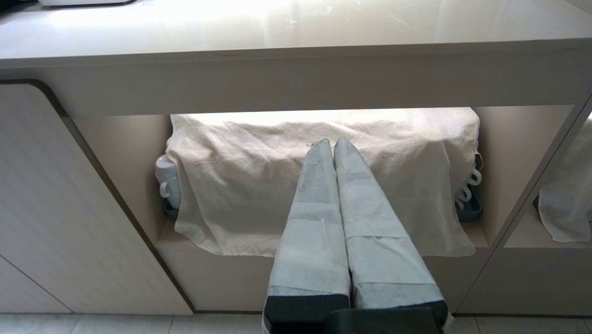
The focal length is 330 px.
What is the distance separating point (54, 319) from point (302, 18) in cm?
127.4

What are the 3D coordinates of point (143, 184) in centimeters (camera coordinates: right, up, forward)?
(-34.9, -3.9, 76.4)

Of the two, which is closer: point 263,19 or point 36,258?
point 263,19

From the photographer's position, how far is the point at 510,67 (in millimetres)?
442

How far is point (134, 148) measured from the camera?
0.725 m

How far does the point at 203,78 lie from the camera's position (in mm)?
484

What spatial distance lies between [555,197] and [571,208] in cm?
3.9

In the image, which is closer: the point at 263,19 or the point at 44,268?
the point at 263,19

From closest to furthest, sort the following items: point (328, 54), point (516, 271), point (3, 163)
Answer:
1. point (328, 54)
2. point (3, 163)
3. point (516, 271)

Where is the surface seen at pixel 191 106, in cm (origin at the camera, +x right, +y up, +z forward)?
(-16.3, 9.6, 52.2)

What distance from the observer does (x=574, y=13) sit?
0.464 metres

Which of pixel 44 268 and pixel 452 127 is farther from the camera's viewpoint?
pixel 44 268

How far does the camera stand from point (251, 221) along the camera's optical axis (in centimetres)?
81.2

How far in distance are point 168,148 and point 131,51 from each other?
1.148 feet

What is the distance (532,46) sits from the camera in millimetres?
420

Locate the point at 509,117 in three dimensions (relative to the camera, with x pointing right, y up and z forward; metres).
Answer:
(0.437, 0.101, 0.659)

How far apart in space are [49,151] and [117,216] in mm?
190

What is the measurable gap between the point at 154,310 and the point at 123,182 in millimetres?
565

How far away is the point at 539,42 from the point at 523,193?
32.3 cm

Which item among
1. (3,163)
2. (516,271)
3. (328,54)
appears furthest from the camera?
(516,271)

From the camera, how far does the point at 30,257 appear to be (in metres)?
0.891

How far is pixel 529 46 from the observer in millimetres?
420

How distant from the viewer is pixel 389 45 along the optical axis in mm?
430
